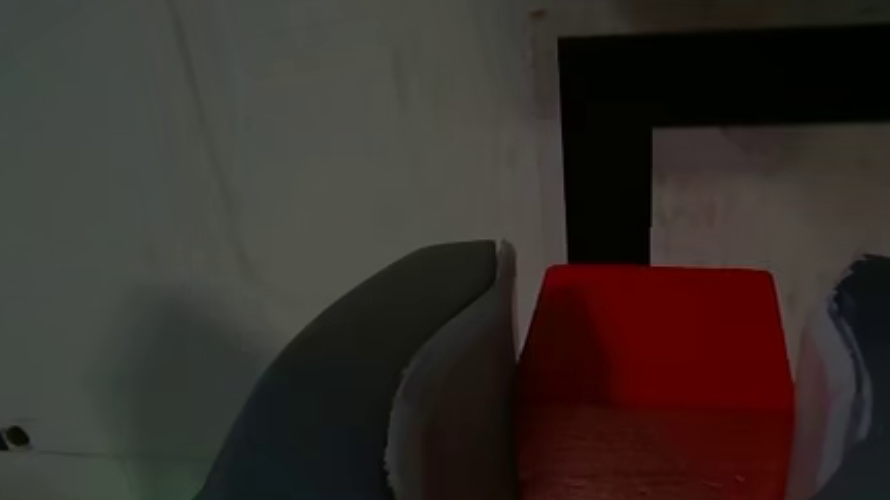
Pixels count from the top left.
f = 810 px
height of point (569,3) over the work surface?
0.0 cm
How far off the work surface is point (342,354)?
8.6 cm
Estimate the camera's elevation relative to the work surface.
16.2 cm
